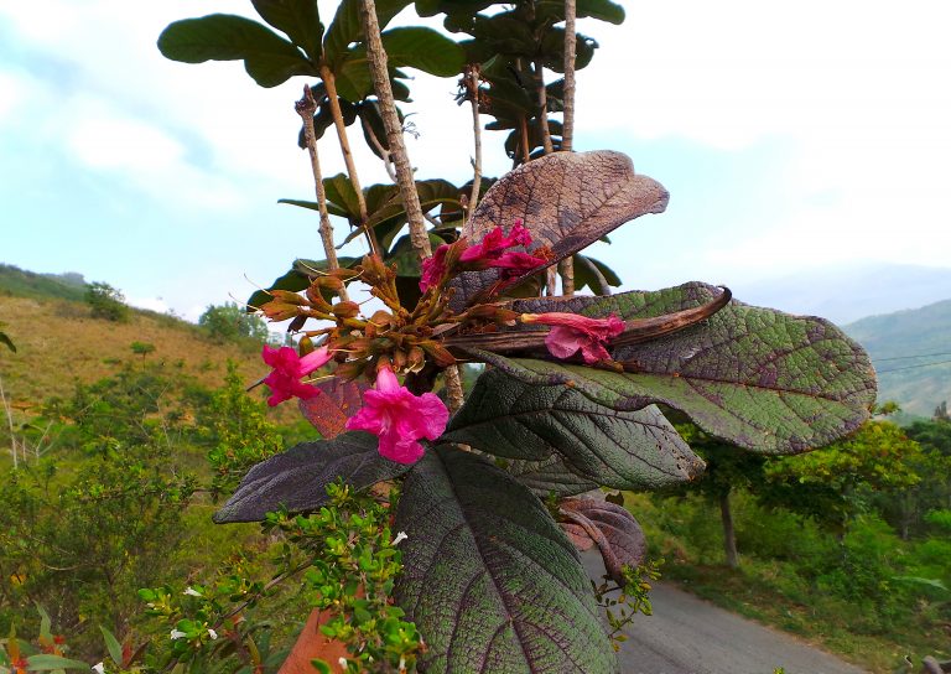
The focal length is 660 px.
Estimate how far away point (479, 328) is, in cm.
28.7
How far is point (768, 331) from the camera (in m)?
0.26
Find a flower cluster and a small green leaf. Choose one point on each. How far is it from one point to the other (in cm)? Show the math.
Flower cluster: pixel (415, 335), depth ~ 28.7 cm
Small green leaf: pixel (572, 434), depth ~ 32.4 cm
Offset across the image ~ 8.9 cm
Depth offset = 32.4 - 28.7 = 3.7 cm
Total distance = sqrt(offset across the image**2 + depth offset**2) = sqrt(8.9**2 + 3.7**2) = 9.6 cm
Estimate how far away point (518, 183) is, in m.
0.34
